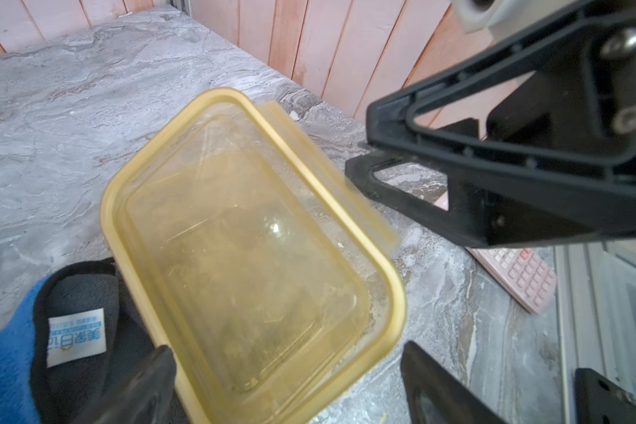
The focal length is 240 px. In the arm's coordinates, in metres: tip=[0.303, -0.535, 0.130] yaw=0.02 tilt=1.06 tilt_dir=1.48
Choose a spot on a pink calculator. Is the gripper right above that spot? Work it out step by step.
Pink calculator: pixel (520, 271)
Spot straight below the gripper: (262, 369)
Error right in the image ≈ 0.293 m
Error up in the image ≈ 0.090 m
Image right, in the arm's axes = (cos(yaw), sin(yaw)) = (cos(0.02), sin(0.02)) = (1.000, 0.020)
Image up, in the arm's axes = (-sin(yaw), cos(yaw)) = (-0.020, 1.000)
Move = error right × image right + error up × image up = 0.293 × (1.000, 0.020) + 0.090 × (-0.020, 1.000) = (0.291, 0.096) m
Goal = tip + move = (0.303, -0.535) + (0.291, 0.096) = (0.594, -0.439) m
Distance to move = √(0.291² + 0.096²) = 0.306 m
Lined up (within 0.02 m)? 0.306 ≥ 0.02, so no
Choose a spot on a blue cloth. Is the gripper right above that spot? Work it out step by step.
Blue cloth: pixel (6, 403)
Spot straight below the gripper: (262, 369)
Error right in the image ≈ -0.138 m
Error up in the image ≈ -0.016 m
Image right, in the arm's axes = (cos(yaw), sin(yaw)) = (cos(0.02), sin(0.02)) = (1.000, 0.020)
Image up, in the arm's axes = (-sin(yaw), cos(yaw)) = (-0.020, 1.000)
Move = error right × image right + error up × image up = -0.138 × (1.000, 0.020) + (-0.016) × (-0.020, 1.000) = (-0.138, -0.019) m
Goal = tip + move = (0.303, -0.535) + (-0.138, -0.019) = (0.165, -0.554) m
Distance to move = √((-0.138)² + (-0.019)²) = 0.139 m
Lined up (within 0.02 m)? 0.139 ≥ 0.02, so no
